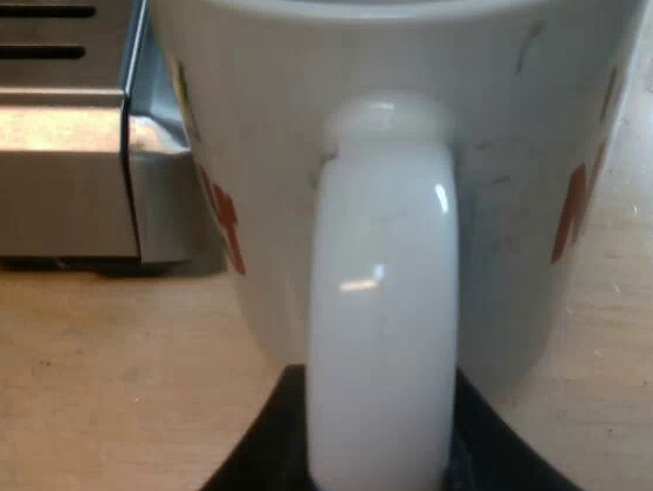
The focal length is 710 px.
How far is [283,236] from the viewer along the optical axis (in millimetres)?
113

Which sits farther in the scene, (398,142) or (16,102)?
(16,102)

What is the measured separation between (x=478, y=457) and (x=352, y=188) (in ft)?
0.11

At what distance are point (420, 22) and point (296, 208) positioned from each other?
0.04m

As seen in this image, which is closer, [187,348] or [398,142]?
[398,142]

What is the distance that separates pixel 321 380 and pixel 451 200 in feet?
0.08

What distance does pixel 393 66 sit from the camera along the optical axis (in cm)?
8.5

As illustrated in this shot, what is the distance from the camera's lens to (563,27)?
0.09 m

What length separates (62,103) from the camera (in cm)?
18.0

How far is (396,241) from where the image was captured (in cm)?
7.5

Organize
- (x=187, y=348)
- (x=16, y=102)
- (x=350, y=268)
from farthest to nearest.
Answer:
1. (x=187, y=348)
2. (x=16, y=102)
3. (x=350, y=268)

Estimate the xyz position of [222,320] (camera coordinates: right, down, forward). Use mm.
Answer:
(-30, 22, 212)

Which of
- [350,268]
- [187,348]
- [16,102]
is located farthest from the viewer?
[187,348]

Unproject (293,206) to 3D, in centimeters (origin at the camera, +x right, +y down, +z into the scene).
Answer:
(-0.5, -0.6, 10.6)

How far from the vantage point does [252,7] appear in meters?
0.09

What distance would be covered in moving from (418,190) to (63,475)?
0.15m

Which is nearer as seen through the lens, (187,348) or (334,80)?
(334,80)

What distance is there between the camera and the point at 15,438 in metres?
0.19

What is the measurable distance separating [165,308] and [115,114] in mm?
62

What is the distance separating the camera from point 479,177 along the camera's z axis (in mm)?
102

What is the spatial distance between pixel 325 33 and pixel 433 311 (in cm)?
3.4

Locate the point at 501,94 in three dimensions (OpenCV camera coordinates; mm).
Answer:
(23, -20, 93)

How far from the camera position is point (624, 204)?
24.1 cm
